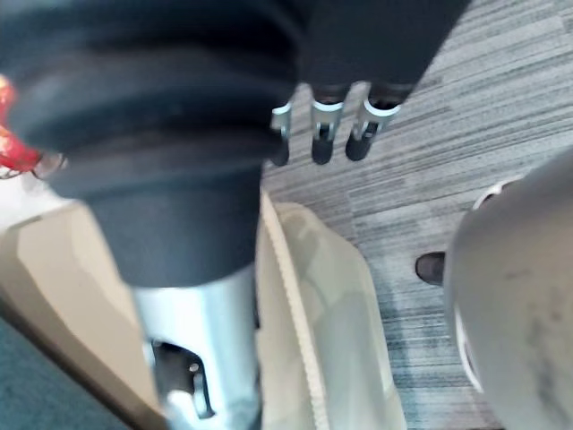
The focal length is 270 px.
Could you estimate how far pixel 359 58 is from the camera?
0.232 feet

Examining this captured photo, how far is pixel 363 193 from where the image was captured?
0.57 meters

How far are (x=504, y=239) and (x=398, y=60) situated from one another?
7.6 centimetres

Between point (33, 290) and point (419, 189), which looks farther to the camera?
point (419, 189)

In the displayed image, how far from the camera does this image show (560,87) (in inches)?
18.31

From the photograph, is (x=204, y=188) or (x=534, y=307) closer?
(x=204, y=188)

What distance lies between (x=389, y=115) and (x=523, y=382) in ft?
0.46

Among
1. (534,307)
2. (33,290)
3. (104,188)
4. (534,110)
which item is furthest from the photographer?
(534,110)

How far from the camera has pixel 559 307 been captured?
0.08 metres

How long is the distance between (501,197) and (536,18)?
67.9cm

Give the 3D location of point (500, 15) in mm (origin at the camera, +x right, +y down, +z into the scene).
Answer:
(446, -422, 527)

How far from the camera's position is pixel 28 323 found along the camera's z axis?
0.14 meters

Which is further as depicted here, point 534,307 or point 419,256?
point 419,256

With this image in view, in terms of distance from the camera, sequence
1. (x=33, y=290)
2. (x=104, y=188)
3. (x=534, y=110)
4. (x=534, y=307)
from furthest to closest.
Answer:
1. (x=534, y=110)
2. (x=33, y=290)
3. (x=534, y=307)
4. (x=104, y=188)

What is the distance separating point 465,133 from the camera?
1.692 ft

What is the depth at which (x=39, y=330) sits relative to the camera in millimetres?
142

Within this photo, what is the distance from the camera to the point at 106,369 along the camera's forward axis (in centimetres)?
13.1

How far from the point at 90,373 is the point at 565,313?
191 millimetres

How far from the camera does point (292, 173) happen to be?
648 mm

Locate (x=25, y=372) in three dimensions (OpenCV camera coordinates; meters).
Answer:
(-0.106, 0.062, 0.109)

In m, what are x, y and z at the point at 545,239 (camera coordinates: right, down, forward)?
(0.082, 0.005, 0.081)

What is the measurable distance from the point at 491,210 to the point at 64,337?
0.22m

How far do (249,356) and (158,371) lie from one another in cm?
2.2
